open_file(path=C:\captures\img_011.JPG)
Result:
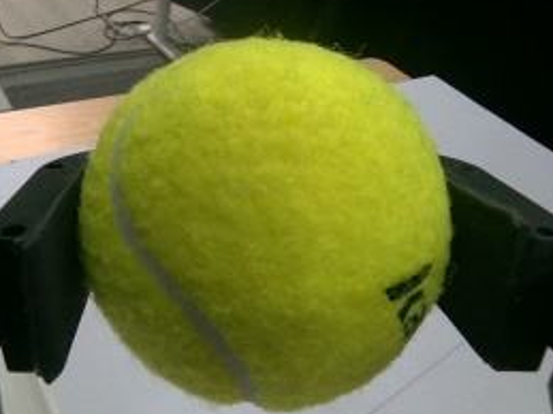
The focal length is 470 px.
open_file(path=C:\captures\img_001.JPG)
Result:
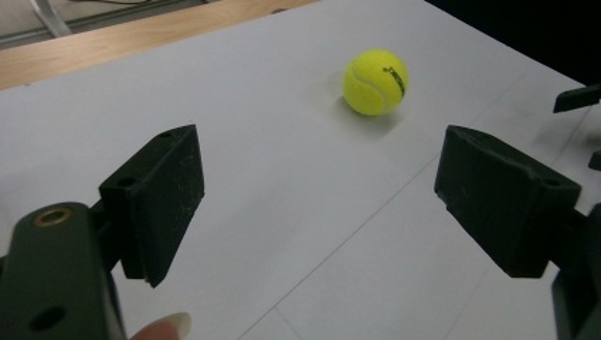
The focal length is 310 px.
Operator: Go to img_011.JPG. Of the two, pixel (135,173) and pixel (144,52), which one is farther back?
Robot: Pixel (144,52).
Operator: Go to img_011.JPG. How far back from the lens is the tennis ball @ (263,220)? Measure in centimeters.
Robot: 5.4 cm.
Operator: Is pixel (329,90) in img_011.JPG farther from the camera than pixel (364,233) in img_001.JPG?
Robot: No.
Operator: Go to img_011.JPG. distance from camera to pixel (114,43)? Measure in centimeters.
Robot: 198.8 cm.
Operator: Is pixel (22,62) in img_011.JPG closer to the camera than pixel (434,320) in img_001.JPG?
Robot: No.
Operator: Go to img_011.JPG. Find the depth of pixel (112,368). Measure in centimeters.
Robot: 25.5 cm.
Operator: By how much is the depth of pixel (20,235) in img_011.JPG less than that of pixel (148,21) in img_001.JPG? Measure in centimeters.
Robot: 35.2 cm.
